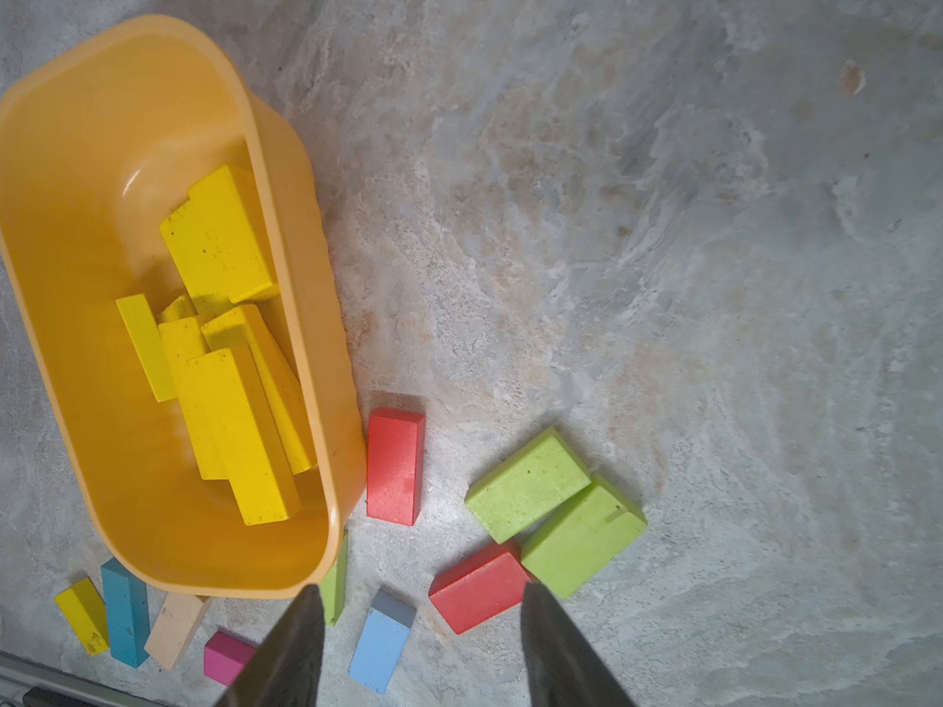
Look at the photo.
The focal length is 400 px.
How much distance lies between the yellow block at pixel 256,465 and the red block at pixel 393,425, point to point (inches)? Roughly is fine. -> 3in
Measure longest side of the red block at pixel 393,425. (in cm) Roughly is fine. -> About 6cm, I think.
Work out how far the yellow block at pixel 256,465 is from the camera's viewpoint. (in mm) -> 210mm from the camera.
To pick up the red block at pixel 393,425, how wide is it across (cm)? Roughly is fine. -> I'd say 3cm.
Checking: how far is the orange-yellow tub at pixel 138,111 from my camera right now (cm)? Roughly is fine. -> Estimated at 20cm.
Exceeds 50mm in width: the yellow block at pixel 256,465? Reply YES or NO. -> NO.
